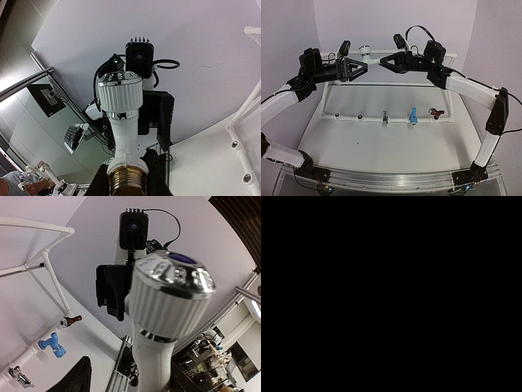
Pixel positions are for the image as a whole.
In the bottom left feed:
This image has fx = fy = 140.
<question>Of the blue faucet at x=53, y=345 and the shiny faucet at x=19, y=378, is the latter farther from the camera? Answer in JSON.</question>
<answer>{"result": false}</answer>
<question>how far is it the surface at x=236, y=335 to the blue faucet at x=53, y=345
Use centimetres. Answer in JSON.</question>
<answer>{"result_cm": 548.5}</answer>
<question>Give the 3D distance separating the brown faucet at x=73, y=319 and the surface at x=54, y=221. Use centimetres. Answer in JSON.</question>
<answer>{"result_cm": 53.4}</answer>
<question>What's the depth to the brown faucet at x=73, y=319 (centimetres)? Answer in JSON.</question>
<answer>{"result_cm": 50.3}</answer>
